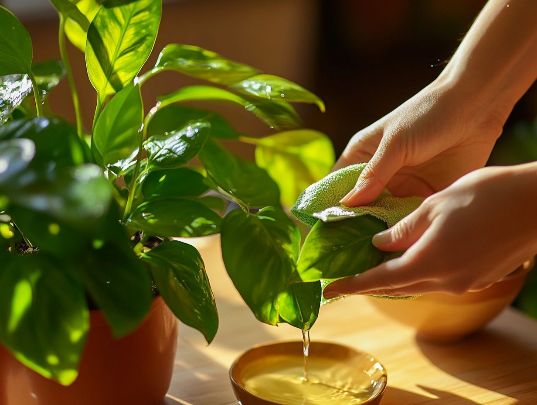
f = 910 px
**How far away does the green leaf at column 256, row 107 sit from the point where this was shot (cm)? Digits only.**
62.5

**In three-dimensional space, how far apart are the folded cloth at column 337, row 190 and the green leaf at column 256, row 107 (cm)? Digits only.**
8.2

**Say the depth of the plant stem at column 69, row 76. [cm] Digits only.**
67.5

